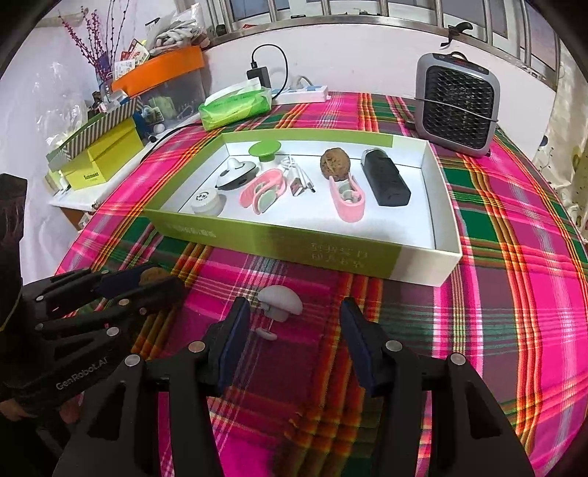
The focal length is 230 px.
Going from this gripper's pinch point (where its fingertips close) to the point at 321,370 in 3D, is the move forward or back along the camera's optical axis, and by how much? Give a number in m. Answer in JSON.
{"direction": "back", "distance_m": 0.021}

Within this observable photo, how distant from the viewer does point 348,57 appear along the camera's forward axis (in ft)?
1.289

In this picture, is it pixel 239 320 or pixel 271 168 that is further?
pixel 271 168

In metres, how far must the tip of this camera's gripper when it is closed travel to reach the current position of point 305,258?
0.033

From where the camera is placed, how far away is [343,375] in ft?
0.342

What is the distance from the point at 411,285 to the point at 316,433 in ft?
0.346

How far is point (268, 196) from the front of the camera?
0.187 meters

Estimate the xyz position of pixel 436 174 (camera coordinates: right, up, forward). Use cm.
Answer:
(11.9, 6.0, 15.3)

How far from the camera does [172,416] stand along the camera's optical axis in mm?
42

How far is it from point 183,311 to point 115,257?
0.430ft

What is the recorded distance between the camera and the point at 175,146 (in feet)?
1.167

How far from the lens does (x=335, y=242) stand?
122 millimetres

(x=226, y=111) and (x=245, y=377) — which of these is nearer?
(x=245, y=377)

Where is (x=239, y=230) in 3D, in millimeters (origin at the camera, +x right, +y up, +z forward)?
(-34, 10, 142)

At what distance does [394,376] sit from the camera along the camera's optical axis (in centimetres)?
6.1

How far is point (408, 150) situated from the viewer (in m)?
0.195

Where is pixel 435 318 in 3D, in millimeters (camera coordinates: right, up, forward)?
(88, -45, 114)

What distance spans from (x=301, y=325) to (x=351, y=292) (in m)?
0.037

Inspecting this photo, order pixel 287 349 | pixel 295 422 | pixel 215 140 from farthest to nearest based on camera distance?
pixel 215 140 > pixel 287 349 > pixel 295 422

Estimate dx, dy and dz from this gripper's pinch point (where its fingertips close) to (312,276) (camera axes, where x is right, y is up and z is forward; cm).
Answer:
(1.2, 1.7, 1.8)

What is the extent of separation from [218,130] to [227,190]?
0.743 feet

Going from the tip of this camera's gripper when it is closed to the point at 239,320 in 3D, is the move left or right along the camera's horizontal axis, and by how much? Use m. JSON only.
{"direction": "left", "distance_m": 0.025}

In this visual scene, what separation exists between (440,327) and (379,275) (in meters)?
0.053

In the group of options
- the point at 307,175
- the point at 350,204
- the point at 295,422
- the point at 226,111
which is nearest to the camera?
the point at 295,422

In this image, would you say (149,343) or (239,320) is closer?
(239,320)

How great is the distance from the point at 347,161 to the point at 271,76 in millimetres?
499

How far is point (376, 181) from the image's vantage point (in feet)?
0.574
